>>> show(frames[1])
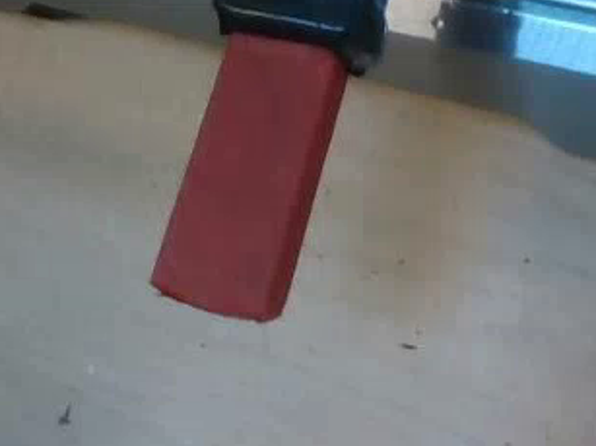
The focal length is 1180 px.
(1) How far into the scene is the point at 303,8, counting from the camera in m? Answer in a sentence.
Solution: Judging by eye, the point at 303,8 is 0.195 m from the camera.
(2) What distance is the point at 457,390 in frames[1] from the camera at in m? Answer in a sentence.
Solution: Relative to the camera, the point at 457,390 in frames[1] sits at a depth of 0.334 m.
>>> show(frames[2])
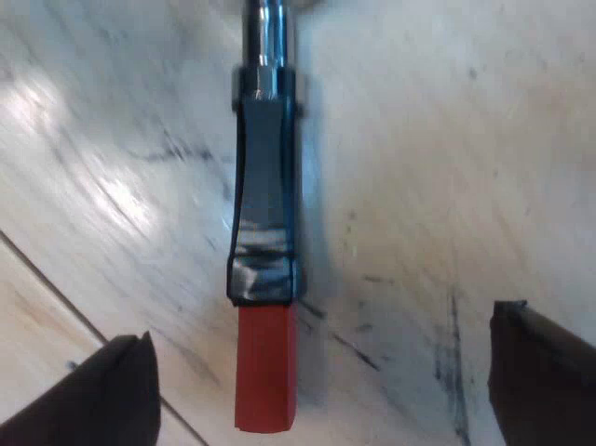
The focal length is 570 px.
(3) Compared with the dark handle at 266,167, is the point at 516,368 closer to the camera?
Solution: yes
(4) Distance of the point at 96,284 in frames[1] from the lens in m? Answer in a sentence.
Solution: Seen from the camera, the point at 96,284 in frames[1] lies at a depth of 0.361 m.
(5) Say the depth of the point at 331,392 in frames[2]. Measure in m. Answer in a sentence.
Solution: Measured from the camera, the point at 331,392 in frames[2] is 0.226 m away.
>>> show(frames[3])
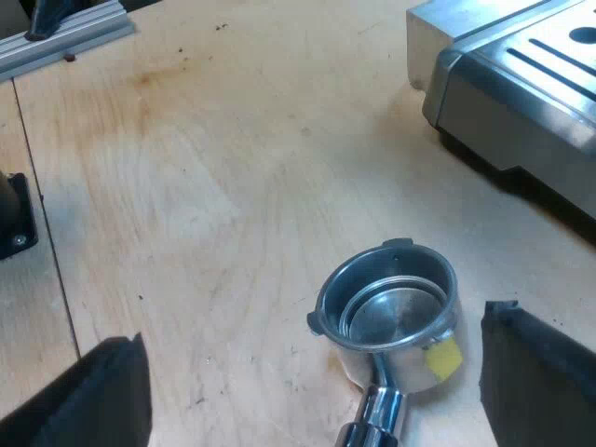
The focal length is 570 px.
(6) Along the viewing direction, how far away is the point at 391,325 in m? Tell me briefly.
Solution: The point at 391,325 sits 0.250 m from the camera.
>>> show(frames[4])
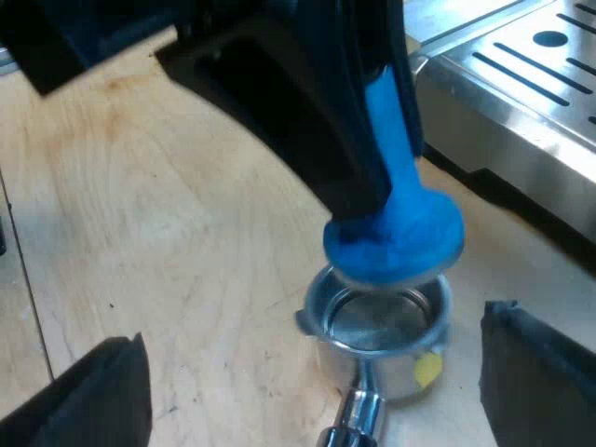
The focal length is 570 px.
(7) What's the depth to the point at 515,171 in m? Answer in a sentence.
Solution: From the viewpoint of this photo, the point at 515,171 is 0.281 m away.
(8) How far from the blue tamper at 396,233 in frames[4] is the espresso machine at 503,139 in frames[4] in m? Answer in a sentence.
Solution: The Euclidean distance from the espresso machine at 503,139 in frames[4] to the blue tamper at 396,233 in frames[4] measures 0.125 m.
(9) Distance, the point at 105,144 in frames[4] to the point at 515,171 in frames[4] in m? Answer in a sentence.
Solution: The actual distance between the point at 105,144 in frames[4] and the point at 515,171 in frames[4] is close to 0.281 m.
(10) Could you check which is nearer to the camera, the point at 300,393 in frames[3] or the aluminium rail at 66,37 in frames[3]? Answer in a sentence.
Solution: Of the point at 300,393 in frames[3] and the aluminium rail at 66,37 in frames[3], the shallower in depth is the point at 300,393 in frames[3].
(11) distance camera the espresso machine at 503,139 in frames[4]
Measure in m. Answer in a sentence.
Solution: The camera sees the espresso machine at 503,139 in frames[4] at a depth of 0.281 m.
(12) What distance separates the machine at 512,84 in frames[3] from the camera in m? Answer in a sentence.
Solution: In camera coordinates, the machine at 512,84 in frames[3] has a depth of 0.293 m.
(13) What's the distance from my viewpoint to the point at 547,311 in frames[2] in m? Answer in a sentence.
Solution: From where the picture was taken, the point at 547,311 in frames[2] is about 0.221 m away.
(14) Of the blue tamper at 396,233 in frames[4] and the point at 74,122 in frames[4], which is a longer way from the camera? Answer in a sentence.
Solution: Of the blue tamper at 396,233 in frames[4] and the point at 74,122 in frames[4], the more remote from the camera is the point at 74,122 in frames[4].
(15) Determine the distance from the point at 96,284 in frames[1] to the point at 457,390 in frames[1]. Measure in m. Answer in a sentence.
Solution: The segment joining the point at 96,284 in frames[1] and the point at 457,390 in frames[1] has a length of 0.113 m.
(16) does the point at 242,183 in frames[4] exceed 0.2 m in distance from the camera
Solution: yes
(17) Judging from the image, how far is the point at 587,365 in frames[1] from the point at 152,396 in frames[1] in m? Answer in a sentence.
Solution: The distance separating the point at 587,365 in frames[1] and the point at 152,396 in frames[1] is roughly 0.123 m.
